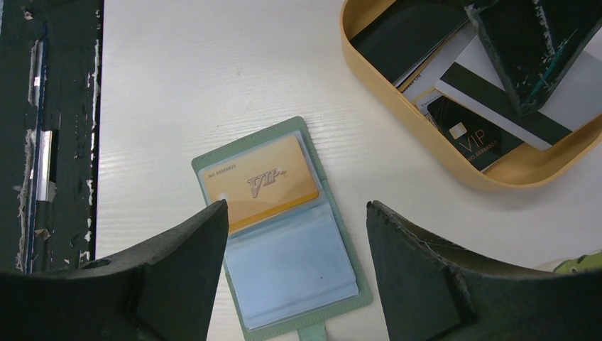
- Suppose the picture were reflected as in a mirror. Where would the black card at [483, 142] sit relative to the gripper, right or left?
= left
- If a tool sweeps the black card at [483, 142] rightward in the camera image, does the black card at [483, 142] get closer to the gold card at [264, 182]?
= no
